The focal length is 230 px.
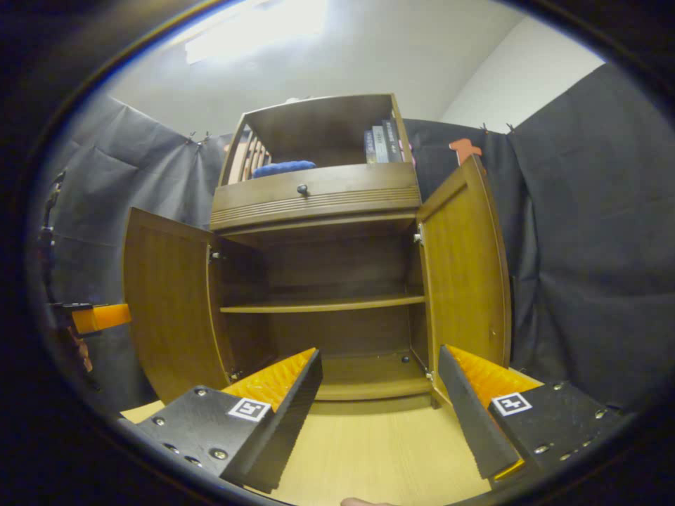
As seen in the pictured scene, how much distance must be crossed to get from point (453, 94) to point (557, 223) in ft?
6.91

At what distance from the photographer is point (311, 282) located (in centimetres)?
86.4

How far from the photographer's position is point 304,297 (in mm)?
860

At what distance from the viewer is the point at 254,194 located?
543mm

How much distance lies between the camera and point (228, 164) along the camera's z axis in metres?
0.61

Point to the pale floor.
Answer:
(375,450)

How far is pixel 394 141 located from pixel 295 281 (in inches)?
26.81

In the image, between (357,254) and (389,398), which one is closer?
(389,398)

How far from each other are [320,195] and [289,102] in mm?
516

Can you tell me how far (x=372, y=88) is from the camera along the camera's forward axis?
1.72m

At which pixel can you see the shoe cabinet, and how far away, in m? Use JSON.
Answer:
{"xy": [319, 204], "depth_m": 0.517}

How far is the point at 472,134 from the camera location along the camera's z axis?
0.95 meters

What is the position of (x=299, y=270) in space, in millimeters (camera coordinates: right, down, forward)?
(-149, 75, 872)

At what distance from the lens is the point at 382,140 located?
0.67 m

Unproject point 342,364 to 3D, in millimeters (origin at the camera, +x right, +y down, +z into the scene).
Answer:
(4, 470, 746)

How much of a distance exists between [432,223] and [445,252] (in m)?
0.09

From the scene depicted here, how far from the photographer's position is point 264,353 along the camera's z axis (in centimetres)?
70.6

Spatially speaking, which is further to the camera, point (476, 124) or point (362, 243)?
point (476, 124)

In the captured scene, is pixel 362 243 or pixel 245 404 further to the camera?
pixel 362 243
